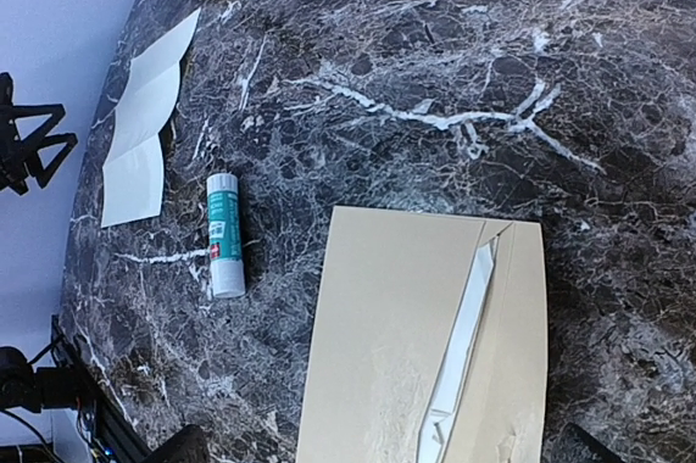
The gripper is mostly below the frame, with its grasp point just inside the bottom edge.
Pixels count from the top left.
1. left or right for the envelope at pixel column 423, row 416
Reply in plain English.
Right, that's it.
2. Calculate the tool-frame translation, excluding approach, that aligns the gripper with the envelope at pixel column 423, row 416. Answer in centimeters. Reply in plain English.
To center the envelope at pixel column 423, row 416 on the tool axis, the gripper moves 2.2 cm right and 7.7 cm down.
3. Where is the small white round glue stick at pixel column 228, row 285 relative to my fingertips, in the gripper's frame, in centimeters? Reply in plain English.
Move the gripper 10.3 cm left, 5.7 cm down and 16.8 cm forward.
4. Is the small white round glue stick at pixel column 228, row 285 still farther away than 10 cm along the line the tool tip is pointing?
Yes.
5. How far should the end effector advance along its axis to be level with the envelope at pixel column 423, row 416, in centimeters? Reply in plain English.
The envelope at pixel column 423, row 416: 7.8 cm.
